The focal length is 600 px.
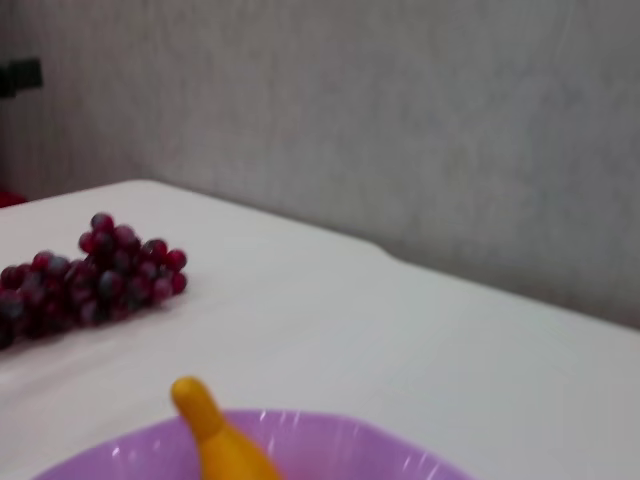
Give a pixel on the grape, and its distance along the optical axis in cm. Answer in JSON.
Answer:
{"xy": [91, 281], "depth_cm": 45.5}

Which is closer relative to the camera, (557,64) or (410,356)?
(410,356)

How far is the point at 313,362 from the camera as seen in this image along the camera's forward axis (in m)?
0.427

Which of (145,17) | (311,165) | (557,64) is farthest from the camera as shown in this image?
(145,17)

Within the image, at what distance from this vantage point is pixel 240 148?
760 millimetres

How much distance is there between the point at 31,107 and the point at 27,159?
102 mm

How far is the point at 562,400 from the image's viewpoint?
403mm

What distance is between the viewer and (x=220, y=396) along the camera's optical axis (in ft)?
1.256

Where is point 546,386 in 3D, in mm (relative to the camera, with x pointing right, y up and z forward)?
(150, -99, 417)

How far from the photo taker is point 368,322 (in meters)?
0.489

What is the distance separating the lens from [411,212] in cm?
64.0

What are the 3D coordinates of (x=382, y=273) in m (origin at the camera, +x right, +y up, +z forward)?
(0.054, -0.031, 0.587)

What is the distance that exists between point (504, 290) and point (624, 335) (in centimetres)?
12.7

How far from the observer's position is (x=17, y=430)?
0.344 meters

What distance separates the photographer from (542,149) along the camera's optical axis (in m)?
0.545

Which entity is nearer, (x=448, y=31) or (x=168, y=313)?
(x=168, y=313)

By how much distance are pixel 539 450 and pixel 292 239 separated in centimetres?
36.9

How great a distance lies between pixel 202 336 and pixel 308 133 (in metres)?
0.315
